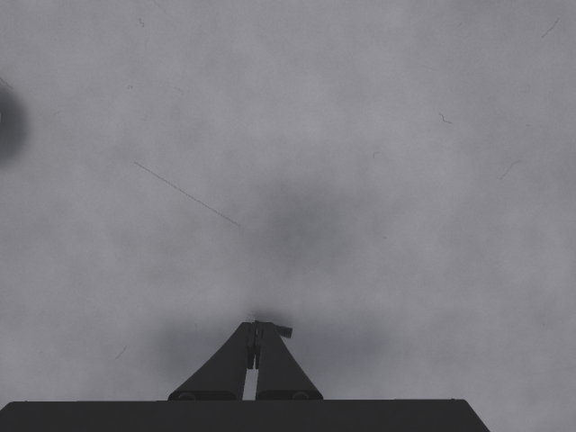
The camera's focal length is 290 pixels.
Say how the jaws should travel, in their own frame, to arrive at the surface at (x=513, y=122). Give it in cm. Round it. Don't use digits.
Thirteen centimetres to the right, then ten centimetres up, then two centimetres forward
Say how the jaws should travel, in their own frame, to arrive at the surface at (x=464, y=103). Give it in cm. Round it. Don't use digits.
Ten centimetres to the right, then eleven centimetres up, then two centimetres forward
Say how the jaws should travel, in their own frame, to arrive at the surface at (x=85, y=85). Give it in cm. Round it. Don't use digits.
Eight centimetres to the left, then twelve centimetres up, then two centimetres forward
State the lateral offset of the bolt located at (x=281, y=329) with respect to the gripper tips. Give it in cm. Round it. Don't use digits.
One centimetre to the right
